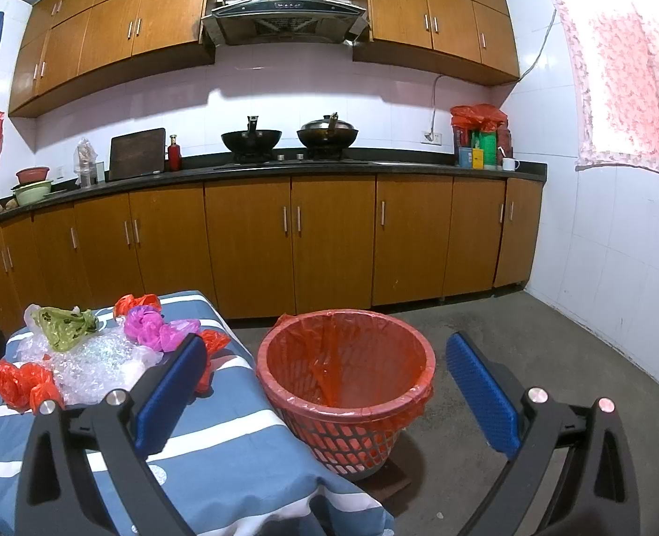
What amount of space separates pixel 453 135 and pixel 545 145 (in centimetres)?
67.7

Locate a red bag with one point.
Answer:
(211,345)

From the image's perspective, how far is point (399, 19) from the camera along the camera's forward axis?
3.694 ft

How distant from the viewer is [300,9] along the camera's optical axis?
3.234 ft

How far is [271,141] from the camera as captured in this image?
1290 millimetres

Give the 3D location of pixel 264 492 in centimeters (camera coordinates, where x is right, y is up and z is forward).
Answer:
(-6.3, -21.8, 21.2)

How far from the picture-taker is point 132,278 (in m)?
1.172

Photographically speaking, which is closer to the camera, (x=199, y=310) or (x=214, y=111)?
(x=199, y=310)

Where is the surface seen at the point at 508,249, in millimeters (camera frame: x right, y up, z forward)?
(1058, 99, 1473)

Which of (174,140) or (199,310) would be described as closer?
(199,310)

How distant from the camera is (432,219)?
133.6 cm

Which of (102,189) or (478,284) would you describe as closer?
(102,189)

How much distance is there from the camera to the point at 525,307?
145.4 cm

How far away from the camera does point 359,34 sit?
1.294 m

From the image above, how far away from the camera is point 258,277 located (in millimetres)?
1290

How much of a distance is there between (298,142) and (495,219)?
48.74 inches

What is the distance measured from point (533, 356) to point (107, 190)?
83.29 inches

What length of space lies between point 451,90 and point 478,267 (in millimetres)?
1278
